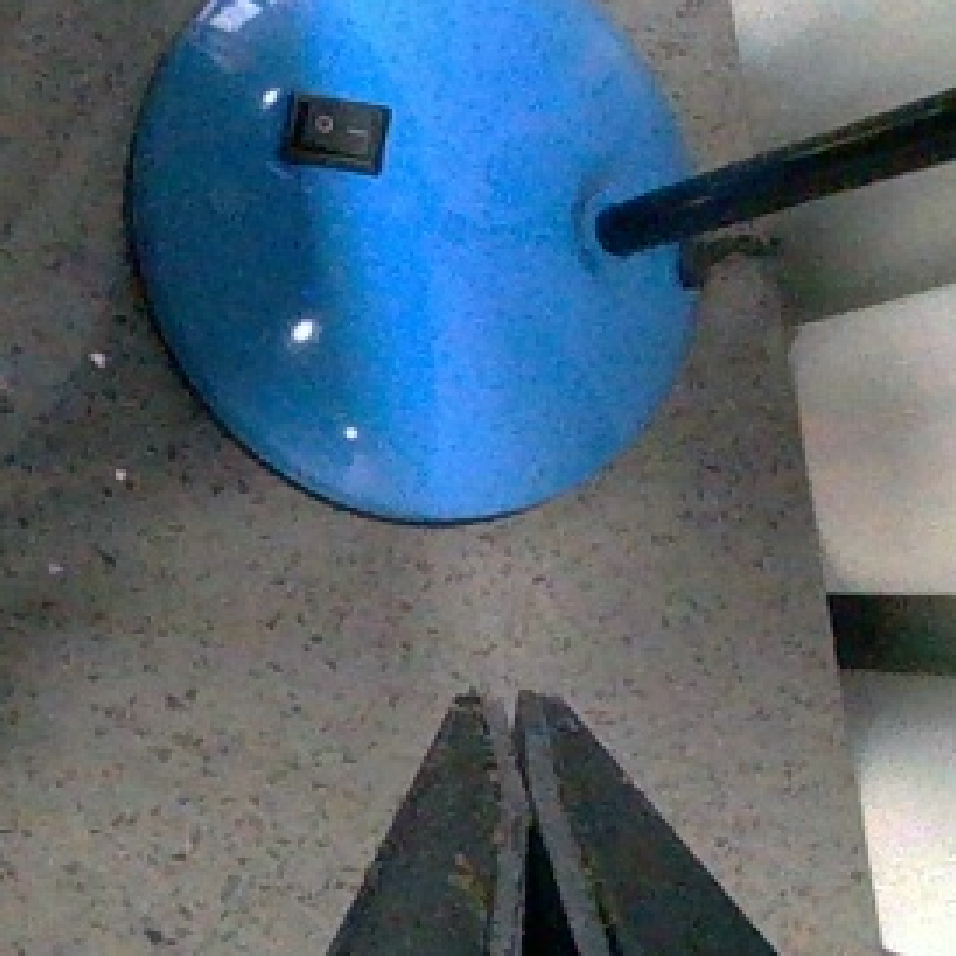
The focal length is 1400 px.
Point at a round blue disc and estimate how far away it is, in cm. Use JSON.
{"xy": [393, 127], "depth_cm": 30.1}
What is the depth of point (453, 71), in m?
0.311
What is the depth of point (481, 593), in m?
0.328
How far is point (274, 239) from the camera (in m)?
0.294
